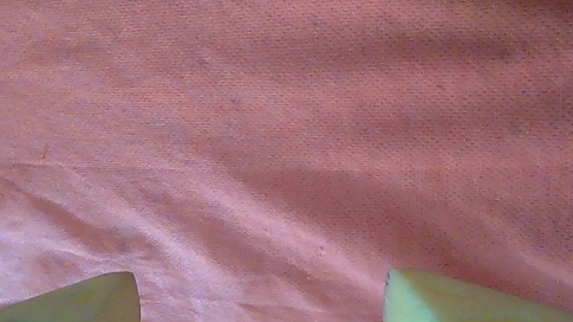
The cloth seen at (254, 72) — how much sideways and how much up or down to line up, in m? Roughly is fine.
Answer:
left: 0.00 meters, then up: 0.02 meters
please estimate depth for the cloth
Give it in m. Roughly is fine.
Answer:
0.15 meters
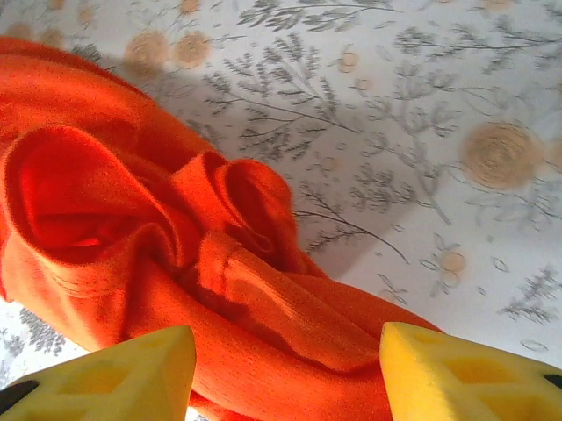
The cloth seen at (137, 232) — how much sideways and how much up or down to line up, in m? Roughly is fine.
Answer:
left: 0.06 meters, then up: 0.00 meters
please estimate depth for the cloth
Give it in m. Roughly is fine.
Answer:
0.14 meters
